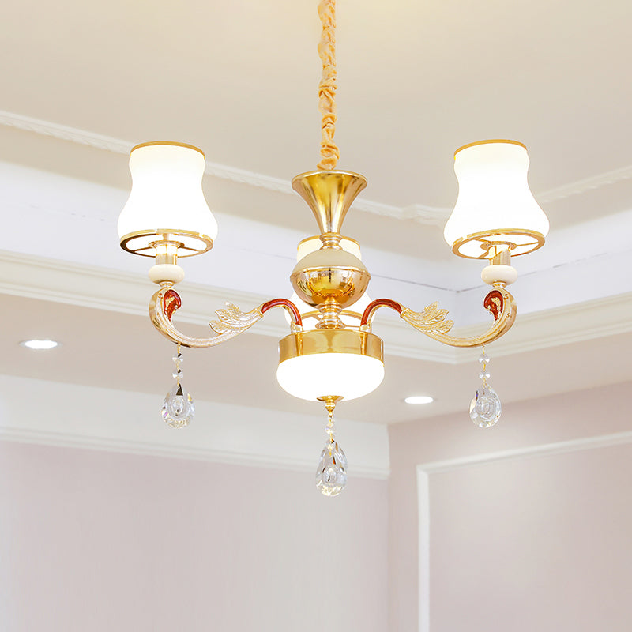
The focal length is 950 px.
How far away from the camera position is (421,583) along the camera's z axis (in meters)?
3.73

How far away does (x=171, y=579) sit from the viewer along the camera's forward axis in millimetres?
3412

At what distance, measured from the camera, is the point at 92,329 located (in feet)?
8.63

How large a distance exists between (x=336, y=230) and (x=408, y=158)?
3.32ft

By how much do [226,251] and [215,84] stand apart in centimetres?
81

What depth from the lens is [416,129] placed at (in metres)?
2.21

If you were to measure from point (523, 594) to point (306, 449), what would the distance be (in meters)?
1.01

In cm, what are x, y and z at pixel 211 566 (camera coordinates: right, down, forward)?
(-39, 93, 350)

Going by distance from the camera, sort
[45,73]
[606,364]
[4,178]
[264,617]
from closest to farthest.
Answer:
[45,73]
[4,178]
[606,364]
[264,617]

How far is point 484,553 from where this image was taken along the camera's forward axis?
11.6 feet

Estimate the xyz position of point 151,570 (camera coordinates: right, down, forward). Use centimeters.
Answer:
(-59, 91, 338)

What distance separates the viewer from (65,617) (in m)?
3.19

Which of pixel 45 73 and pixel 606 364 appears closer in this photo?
pixel 45 73

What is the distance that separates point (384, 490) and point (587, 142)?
2.12 metres

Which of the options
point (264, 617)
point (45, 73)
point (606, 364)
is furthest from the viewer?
point (264, 617)

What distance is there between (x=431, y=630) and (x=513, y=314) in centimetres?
266

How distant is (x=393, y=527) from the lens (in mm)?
3932

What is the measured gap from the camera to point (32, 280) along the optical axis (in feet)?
7.61

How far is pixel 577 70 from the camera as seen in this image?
1946 mm

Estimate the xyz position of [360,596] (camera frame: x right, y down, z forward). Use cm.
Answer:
(18, 112, 379)

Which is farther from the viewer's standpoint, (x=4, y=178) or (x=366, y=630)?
(x=366, y=630)

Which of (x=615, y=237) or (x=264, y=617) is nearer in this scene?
(x=615, y=237)

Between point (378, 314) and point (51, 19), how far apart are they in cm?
139
